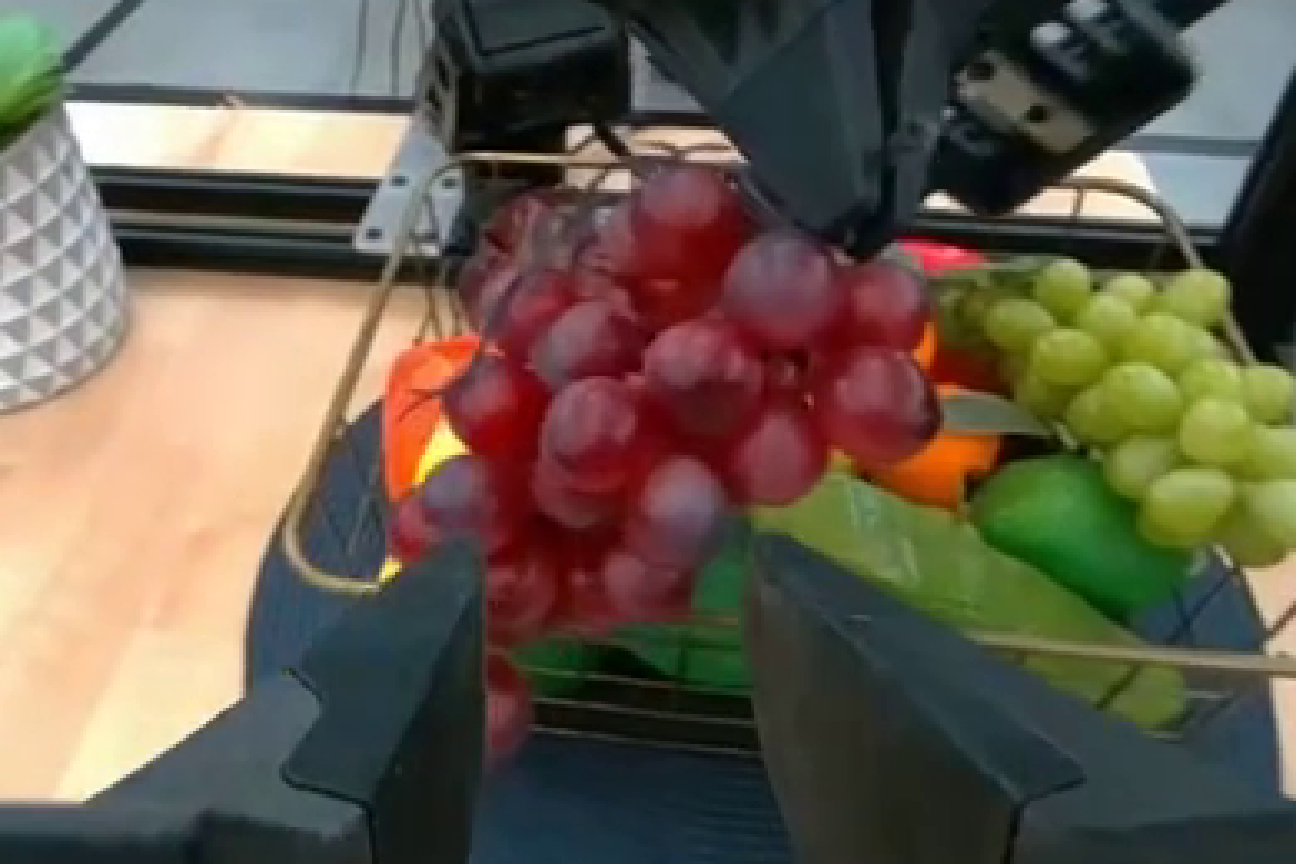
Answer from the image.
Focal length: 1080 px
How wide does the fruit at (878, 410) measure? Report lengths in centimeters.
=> 1.8 centimeters.
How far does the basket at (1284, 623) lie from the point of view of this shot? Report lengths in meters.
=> 0.395 meters.
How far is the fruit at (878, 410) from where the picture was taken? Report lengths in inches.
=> 6.6 inches.
